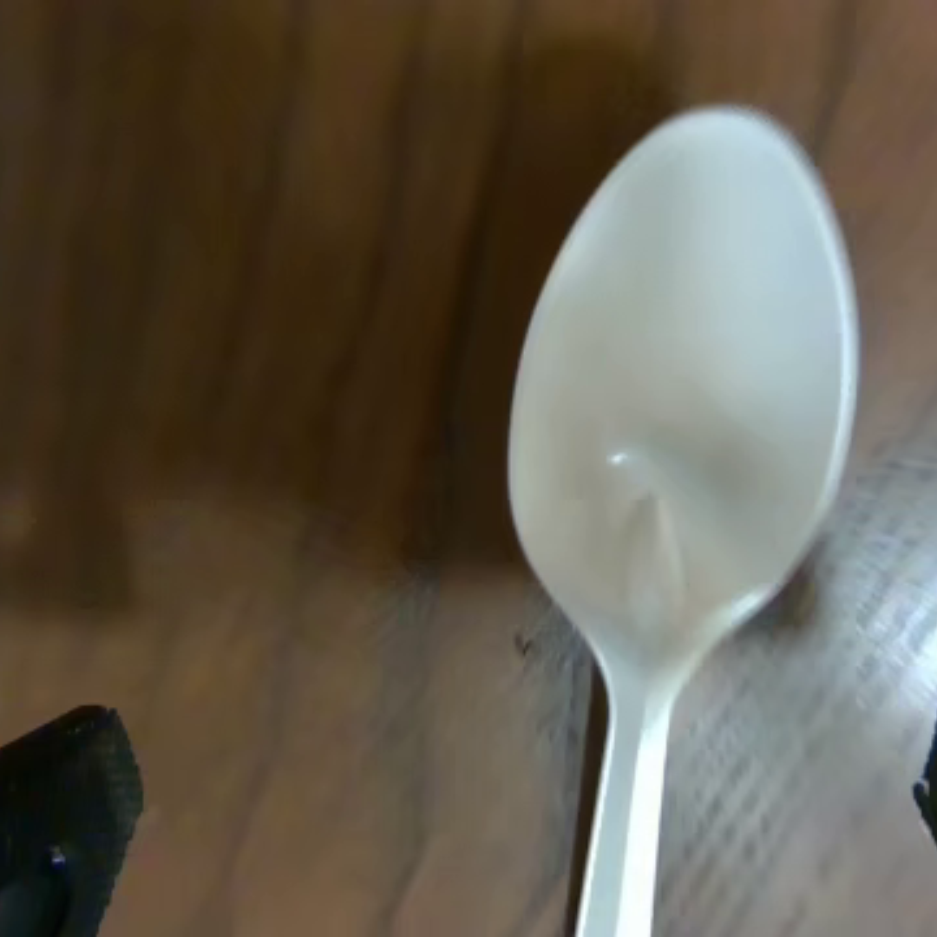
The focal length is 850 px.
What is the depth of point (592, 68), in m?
0.10
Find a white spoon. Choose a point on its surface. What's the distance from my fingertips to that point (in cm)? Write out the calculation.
Where the fingertips would meet: pixel (513, 775), depth ≈ 9.5 cm
White spoon: pixel (688, 368), depth ≈ 9.9 cm
Forward = object depth - fingertip depth = 9.9 - 9.5 = 0.4 cm
Right of the fingertips ≈ 2.0 cm
Down from the fingertips ≈ -4.6 cm
Total distance = √(forward² + right² + down²) = √(0.4² + 2.0² + (-4.6)²) = 5.0 cm
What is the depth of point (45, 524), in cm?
11.1
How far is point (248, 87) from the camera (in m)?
0.10
